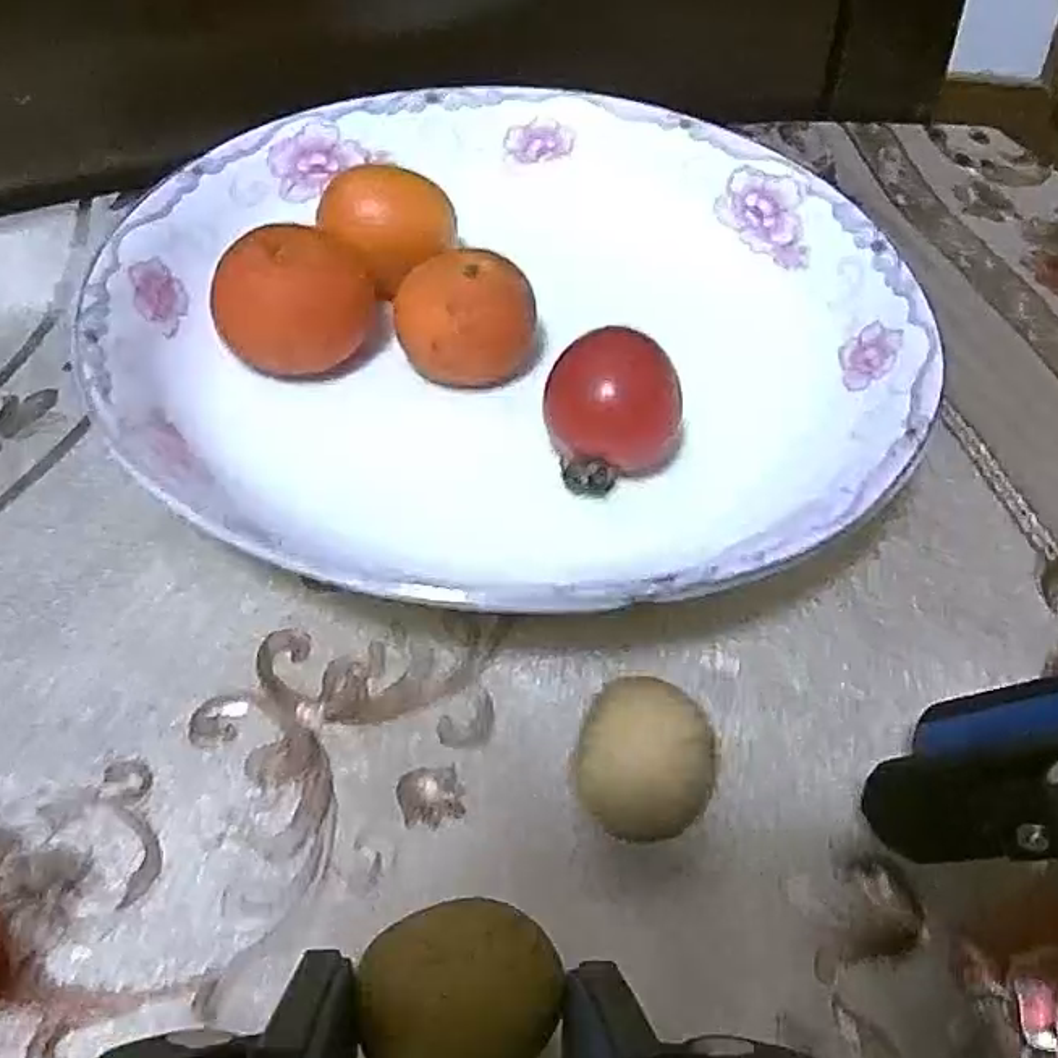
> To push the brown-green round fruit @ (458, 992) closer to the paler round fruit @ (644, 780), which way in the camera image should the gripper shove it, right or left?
right
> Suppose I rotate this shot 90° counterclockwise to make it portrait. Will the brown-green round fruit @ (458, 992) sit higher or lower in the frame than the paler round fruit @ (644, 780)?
lower
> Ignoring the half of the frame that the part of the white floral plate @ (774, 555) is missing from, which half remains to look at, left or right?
right
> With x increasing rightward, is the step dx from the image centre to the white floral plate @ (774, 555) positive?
yes
